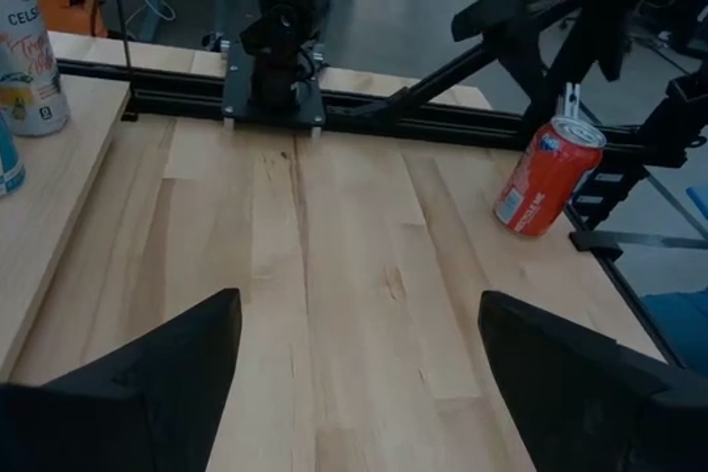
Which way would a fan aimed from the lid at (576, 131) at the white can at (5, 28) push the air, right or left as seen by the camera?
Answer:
Left.
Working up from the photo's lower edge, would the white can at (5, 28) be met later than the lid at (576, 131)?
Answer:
Yes.
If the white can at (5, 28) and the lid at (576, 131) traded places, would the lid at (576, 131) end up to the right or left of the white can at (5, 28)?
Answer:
Left.
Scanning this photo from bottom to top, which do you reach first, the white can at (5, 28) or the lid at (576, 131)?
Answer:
The lid.
